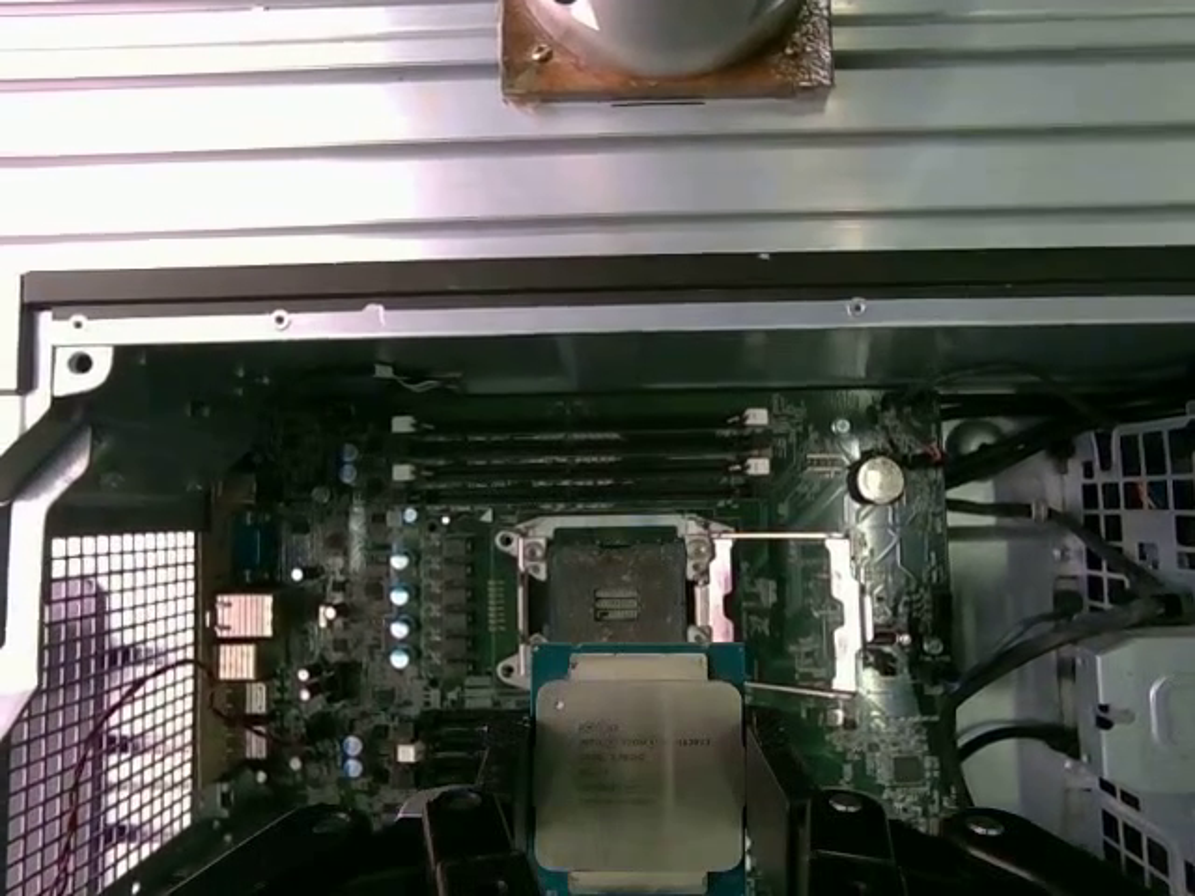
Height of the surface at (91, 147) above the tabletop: 0 millimeters
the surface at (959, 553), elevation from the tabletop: 0 millimeters
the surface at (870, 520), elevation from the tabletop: 16 millimeters
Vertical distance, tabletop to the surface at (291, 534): 17 millimeters
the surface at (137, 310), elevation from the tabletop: 167 millimeters
